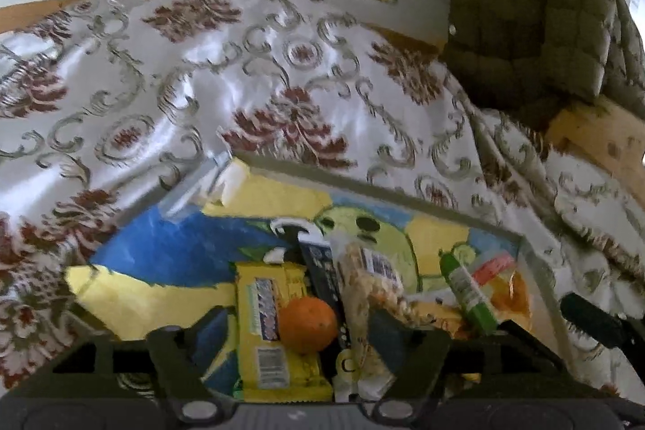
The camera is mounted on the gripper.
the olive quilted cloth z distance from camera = 45.6 centimeters
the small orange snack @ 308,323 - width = 3.5 centimeters
